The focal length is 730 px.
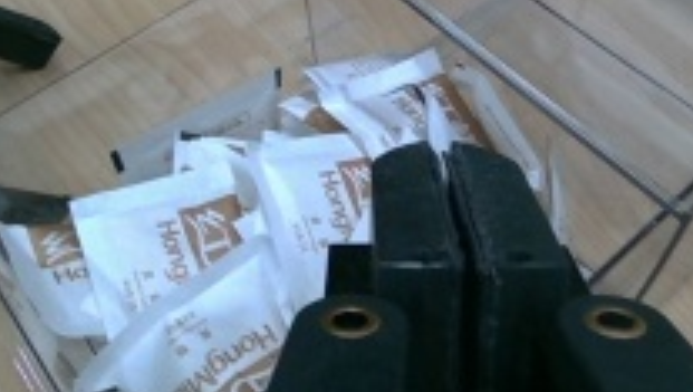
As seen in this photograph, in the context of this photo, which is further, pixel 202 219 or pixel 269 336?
pixel 202 219

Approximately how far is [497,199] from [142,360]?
0.420 ft

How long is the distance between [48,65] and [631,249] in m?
0.286

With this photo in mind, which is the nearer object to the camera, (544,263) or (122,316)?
(544,263)

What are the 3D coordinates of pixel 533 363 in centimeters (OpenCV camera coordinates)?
(2.0, 1.8, 7.8)

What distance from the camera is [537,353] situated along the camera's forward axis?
78mm

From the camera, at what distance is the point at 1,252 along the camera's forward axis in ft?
0.722

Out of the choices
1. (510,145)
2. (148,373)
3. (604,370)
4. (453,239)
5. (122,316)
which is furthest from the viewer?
(510,145)

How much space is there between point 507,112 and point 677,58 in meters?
0.154

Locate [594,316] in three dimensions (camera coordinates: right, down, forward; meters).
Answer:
(0.025, 0.012, 0.072)

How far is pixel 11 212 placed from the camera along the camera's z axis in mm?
238

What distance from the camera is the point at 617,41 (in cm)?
33.5

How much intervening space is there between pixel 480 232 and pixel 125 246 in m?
0.158

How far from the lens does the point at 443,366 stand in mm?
80

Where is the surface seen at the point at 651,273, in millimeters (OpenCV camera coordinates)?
(80, 20, 188)

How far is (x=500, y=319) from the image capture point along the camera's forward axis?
77 mm

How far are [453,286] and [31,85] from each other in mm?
317

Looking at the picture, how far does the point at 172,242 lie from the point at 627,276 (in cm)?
13.0

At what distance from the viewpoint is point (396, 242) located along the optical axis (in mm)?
83

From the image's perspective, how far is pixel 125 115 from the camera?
0.249m

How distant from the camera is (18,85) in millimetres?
346

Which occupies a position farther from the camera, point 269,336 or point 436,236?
point 269,336

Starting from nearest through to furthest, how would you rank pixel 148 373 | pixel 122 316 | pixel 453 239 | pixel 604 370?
pixel 604 370
pixel 453 239
pixel 148 373
pixel 122 316
